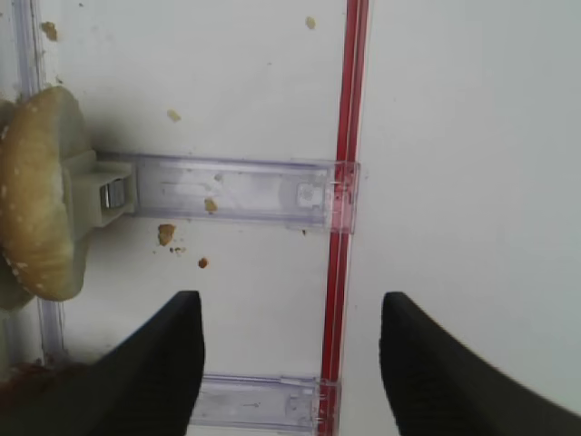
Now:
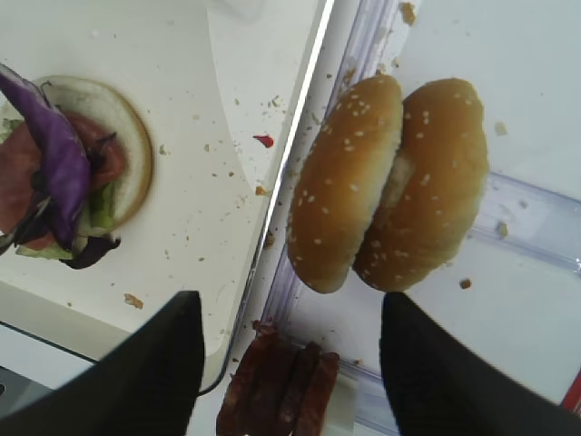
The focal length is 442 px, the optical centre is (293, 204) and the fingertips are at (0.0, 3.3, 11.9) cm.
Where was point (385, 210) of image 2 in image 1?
out of view
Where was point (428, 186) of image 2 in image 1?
[7, 197]
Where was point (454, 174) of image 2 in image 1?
[19, 180]
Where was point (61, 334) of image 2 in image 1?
out of view
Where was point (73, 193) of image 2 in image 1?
out of view
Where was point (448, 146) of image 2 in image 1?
[14, 156]
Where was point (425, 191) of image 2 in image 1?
[6, 202]
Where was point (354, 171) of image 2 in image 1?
out of view
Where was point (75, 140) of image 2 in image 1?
out of view
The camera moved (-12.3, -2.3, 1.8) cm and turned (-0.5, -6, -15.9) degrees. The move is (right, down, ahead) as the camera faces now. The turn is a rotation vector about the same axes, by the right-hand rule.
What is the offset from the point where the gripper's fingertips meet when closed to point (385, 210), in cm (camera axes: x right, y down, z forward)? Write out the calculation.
Match in image 1: out of view, so can't triangulate
Depth ≈ 15.9 cm
Right of the camera = (x - centre x) * depth / focal length = (385 - 293) * 15.9 / 442 = 3.3 cm
Down from the camera = (y - centre y) * depth / focal length = (210 - 204) * 15.9 / 442 = 0.2 cm
From the fingertips = (right, down, depth) - fingertips = (3.3, 0.2, 15.9) - (0.0, 3.3, 11.9) = (3.3, -3.1, 4.0) cm
If I closed now, would that point be between the fingertips? no
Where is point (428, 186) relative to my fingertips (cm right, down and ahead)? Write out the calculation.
Match in image 1: (7, 197)
Lens distortion: small
With the camera's turn undone = (7, 197) rotated by (0.5, 6, 15.9) degrees = (80, 126)
Parallax in x = 80 - 428 = -348 px
Pixels from centre = 80 - 293 = -213 px
Depth = (focal length * move right - pixels from centre * move ahead) / parallax = (442 * (-12.3) - (-213) * 1.8) / (-348) = (-5436.6 - (-383.4)) / (-348) = -5053.2 / (-348) = 14.5 cm
Right of the camera = (x - centre x) * depth / focal length = (428 - 293) * 14.5 / 442 = 4.4 cm
Down from the camera = (y - centre y) * depth / focal length = (186 - 204) * 14.5 / 442 = -0.6 cm
From the fingertips = (right, down, depth) - fingertips = (4.4, -0.6, 14.5) - (0.0, 3.3, 11.9) = (4.4, -3.9, 2.6) cm
If I closed now, would that point be between the fingertips? no
